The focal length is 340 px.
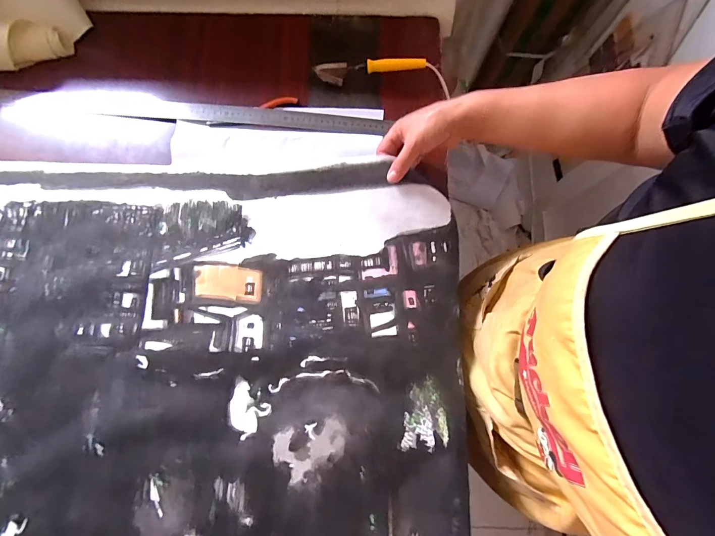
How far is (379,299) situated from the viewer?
0.506 metres

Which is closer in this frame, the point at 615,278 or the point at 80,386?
the point at 615,278

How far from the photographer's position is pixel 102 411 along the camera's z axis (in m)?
0.474

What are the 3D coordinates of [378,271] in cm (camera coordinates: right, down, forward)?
(3.1, 0.5, 51.2)

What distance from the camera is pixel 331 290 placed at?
509 millimetres

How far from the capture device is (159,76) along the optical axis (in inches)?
26.49

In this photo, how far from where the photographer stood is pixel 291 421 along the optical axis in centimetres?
46.8

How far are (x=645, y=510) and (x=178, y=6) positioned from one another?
39.25 inches

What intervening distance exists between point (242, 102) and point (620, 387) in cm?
61.2

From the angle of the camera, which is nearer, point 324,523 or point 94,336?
point 324,523

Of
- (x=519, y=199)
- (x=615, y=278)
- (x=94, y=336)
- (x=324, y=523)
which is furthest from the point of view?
(x=519, y=199)

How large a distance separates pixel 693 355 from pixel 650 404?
37mm

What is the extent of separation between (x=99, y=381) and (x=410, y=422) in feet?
1.443

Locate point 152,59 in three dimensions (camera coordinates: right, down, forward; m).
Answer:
(-0.394, -0.401, 0.655)

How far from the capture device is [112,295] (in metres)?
0.508

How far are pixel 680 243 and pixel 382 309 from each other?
0.355 metres

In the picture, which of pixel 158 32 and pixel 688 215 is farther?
pixel 158 32

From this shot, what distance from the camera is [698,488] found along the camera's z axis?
17.3 cm

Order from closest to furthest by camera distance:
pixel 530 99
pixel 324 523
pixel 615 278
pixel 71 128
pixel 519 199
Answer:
pixel 615 278 → pixel 530 99 → pixel 324 523 → pixel 71 128 → pixel 519 199

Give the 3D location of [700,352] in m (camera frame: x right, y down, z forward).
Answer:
(0.171, 0.042, 0.171)

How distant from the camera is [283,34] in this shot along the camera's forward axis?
2.149 feet

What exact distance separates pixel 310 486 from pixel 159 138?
0.576 meters

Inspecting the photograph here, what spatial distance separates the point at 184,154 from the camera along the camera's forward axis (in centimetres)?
55.7
